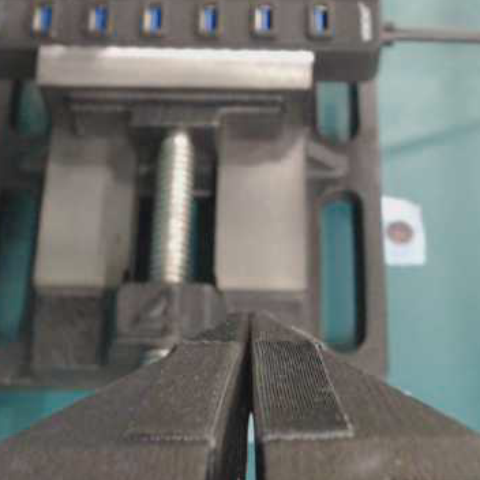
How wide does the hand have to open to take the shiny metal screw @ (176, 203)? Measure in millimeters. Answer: 13 mm
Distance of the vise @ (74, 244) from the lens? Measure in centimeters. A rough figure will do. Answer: 30 cm
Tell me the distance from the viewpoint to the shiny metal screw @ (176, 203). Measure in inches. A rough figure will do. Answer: 12 in
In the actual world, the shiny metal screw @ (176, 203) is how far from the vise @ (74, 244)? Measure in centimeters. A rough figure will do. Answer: 4 cm
